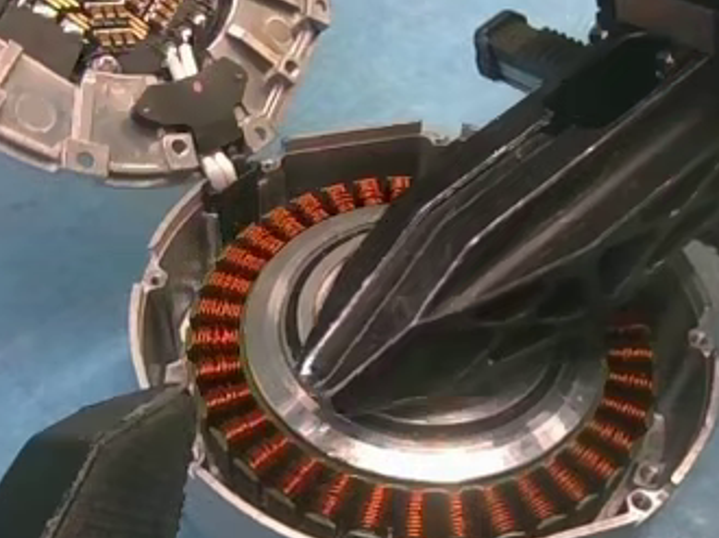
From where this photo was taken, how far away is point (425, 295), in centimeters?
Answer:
Close to 12 cm.
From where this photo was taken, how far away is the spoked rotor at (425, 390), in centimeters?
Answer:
Close to 12 cm.
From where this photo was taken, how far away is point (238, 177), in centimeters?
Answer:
Close to 15 cm.
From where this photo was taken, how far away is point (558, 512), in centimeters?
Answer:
Close to 12 cm.
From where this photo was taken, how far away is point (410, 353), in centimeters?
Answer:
Close to 12 cm.
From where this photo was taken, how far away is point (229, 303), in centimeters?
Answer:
Close to 14 cm.
